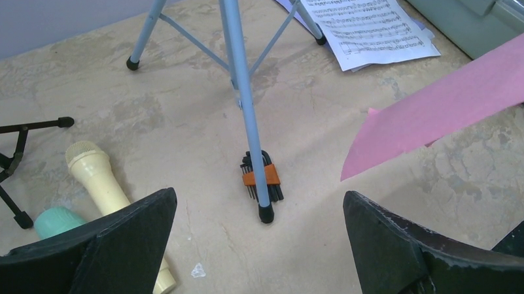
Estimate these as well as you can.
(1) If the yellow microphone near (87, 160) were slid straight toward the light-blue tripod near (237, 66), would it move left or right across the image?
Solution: Right.
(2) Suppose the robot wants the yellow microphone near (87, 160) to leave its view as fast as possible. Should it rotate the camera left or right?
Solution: Right.
